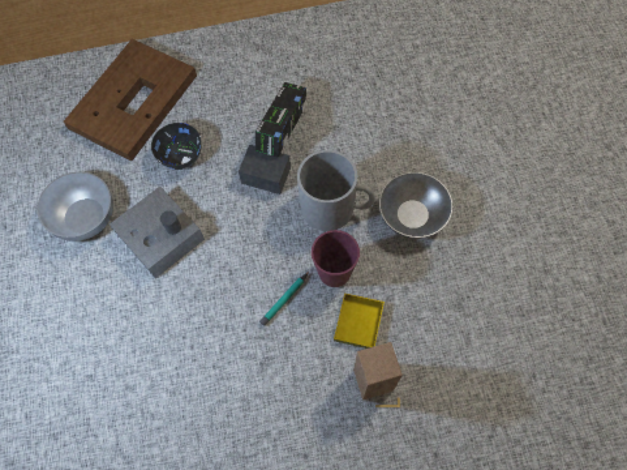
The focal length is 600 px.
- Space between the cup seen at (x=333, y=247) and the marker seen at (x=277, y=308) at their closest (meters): 0.015 meters
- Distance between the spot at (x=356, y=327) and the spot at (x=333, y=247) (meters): 0.128 meters
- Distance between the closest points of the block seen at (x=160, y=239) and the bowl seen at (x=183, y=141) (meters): 0.039 meters
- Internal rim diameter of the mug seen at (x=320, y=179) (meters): 0.083 meters
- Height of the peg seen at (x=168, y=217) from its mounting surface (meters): 0.033 meters
